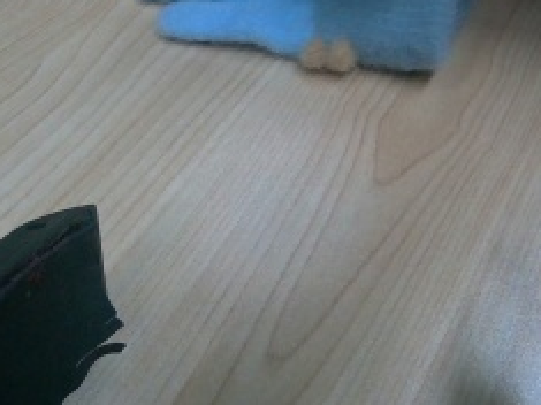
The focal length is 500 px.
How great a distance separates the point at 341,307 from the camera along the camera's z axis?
0.123m

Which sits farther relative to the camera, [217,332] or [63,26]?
[63,26]

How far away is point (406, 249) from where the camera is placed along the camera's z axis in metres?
0.131

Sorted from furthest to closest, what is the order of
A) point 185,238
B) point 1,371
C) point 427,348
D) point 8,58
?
point 8,58
point 185,238
point 427,348
point 1,371

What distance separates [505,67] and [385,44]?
44 millimetres

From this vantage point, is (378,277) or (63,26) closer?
(378,277)

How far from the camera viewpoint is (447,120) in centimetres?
15.6

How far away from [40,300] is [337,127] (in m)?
0.107

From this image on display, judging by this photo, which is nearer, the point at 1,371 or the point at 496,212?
the point at 1,371

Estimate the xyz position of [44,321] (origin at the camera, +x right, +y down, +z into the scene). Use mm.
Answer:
(-33, 17, 74)

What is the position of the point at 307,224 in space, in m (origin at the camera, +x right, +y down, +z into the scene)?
(0.010, 0.006, 0.138)

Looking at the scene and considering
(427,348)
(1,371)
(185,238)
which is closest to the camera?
(1,371)

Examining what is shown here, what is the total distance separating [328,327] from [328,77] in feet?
0.294

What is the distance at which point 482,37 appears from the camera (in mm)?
177

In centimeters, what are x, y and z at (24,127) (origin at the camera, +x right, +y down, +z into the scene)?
(-8.0, -2.4, 16.8)

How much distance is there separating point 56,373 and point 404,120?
121 mm

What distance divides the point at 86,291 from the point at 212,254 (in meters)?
0.053

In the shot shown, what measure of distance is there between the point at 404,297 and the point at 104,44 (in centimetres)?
14.2

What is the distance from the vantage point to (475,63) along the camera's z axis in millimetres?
170

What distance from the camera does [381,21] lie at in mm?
161

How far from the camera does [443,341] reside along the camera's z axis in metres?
0.116

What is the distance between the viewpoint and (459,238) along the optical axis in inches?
5.18

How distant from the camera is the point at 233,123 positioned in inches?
6.36
